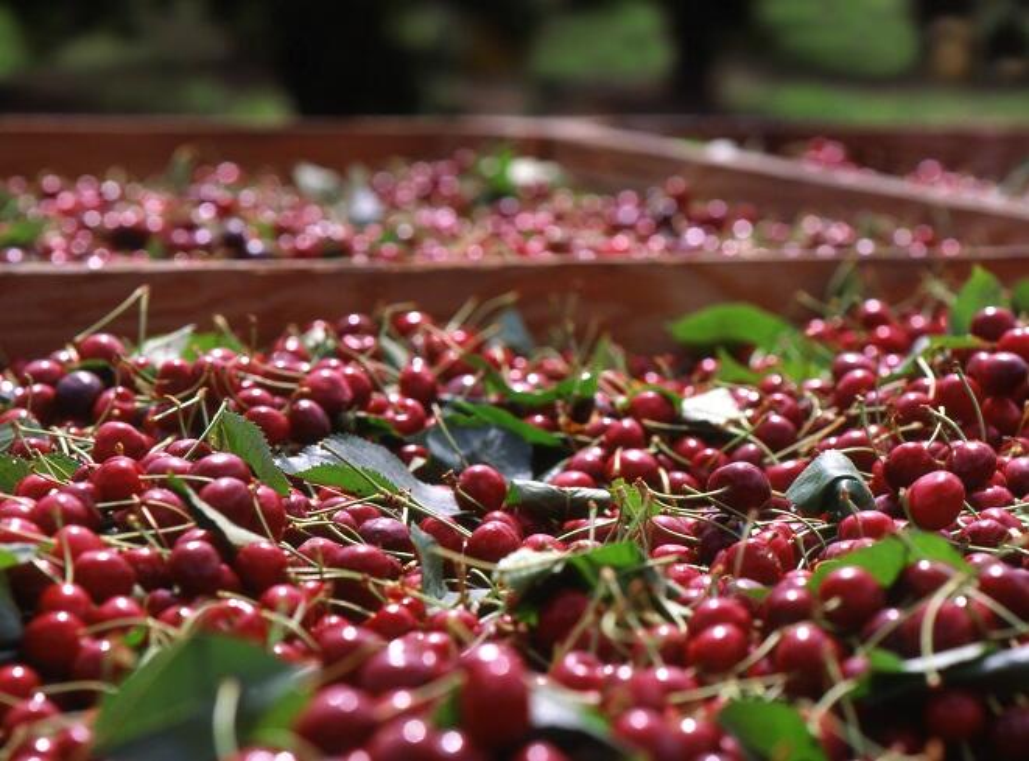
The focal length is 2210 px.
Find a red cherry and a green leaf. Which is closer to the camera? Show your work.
Red cherry: at (494, 696), depth ≈ 49.8 cm
Green leaf: at (366, 472), depth ≈ 69.0 cm
Depths: 49.8 < 69.0
Closer to the camera: red cherry
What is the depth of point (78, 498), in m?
0.622
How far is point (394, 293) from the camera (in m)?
0.927
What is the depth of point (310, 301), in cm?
91.9
